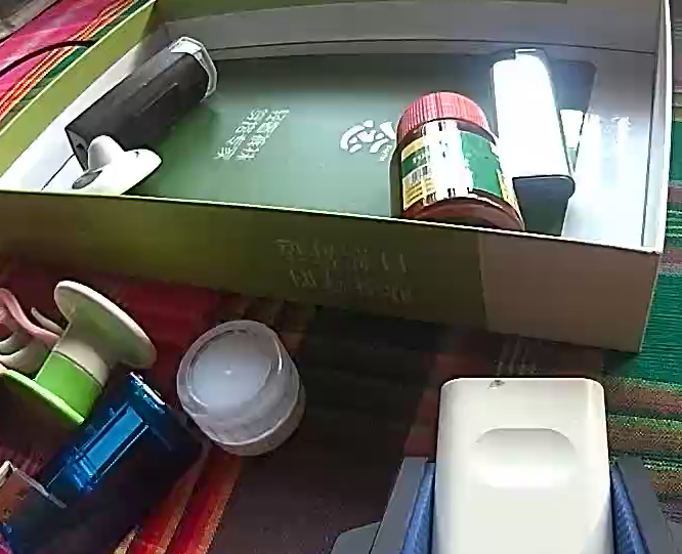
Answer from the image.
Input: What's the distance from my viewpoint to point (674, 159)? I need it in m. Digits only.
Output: 0.180
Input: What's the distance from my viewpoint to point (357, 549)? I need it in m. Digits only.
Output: 0.091
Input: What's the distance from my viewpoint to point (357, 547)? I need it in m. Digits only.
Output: 0.092
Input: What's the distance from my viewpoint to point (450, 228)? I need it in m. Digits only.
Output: 0.128
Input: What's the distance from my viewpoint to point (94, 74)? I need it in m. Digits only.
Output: 0.268
